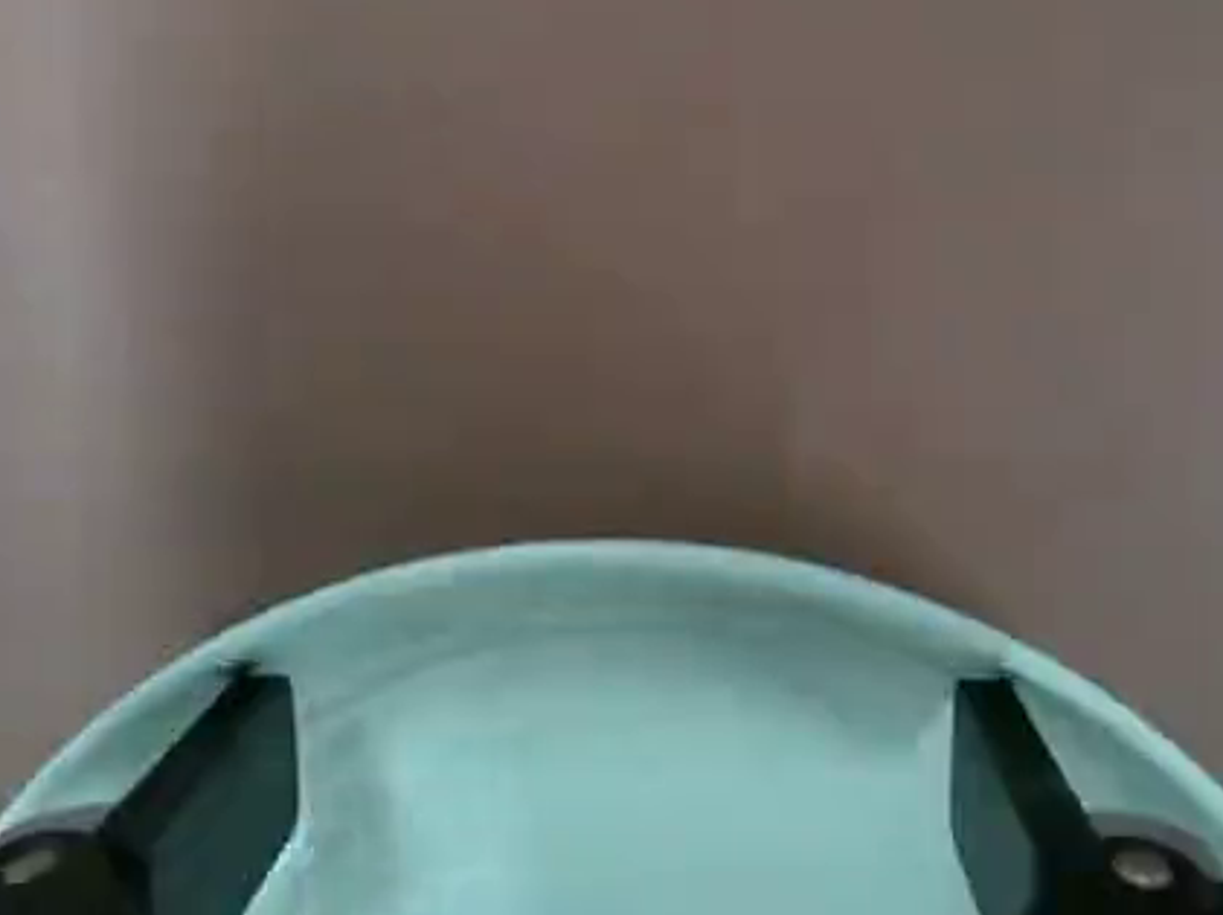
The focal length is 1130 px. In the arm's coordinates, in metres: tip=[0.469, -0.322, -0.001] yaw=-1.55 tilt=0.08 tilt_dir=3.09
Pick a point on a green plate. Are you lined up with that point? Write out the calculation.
Green plate: at (626, 835)
Spot straight below the gripper: (631, 695)
Error right in the image ≈ 0.000 m
Error up in the image ≈ -0.021 m
Image right, in the arm's axes = (cos(yaw), sin(yaw)) = (cos(-1.55), sin(-1.55)) = (0.021, -1.000)
Image up, in the arm's axes = (-sin(yaw), cos(yaw)) = (1.000, 0.021)
Move = error right · image right + error up · image up = 0.000 · (0.021, -1.000) + (-0.021) · (1.000, 0.021) = (-0.021, 0.000) m
Goal = tip + move = (0.469, -0.322) + (-0.021, 0.000) = (0.448, -0.322) m
Distance to move = √((-0.021)² + 0.000²) = 0.021 m
Lined up (within 0.02 m)? 0.021 ≥ 0.02, so no
